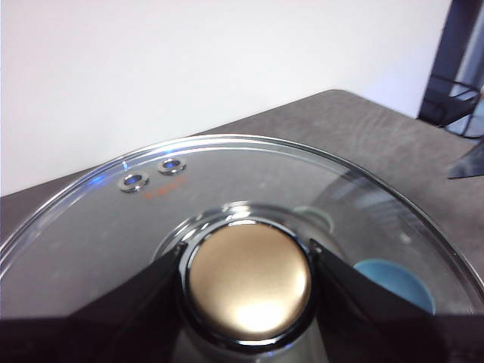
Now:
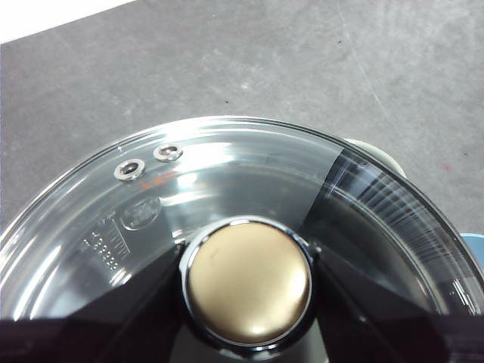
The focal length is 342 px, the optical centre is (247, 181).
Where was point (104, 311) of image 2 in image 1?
on the gripper
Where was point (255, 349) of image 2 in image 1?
moved
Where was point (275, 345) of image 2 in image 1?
moved
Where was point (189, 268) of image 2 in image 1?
moved
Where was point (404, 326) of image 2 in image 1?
on the gripper
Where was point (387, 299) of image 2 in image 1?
on the gripper
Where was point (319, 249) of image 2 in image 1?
on the gripper
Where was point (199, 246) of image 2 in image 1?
moved
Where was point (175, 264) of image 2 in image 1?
on the gripper
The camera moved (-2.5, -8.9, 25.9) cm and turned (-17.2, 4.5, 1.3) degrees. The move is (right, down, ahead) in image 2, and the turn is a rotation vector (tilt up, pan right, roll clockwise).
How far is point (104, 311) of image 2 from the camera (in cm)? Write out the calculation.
In image 1: it moves with the camera, so can't triangulate
Depth by eye: about 8.1 cm
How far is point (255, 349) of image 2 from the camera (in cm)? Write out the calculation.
In image 1: it moved, so can't triangulate
Depth by eye: about 9.2 cm
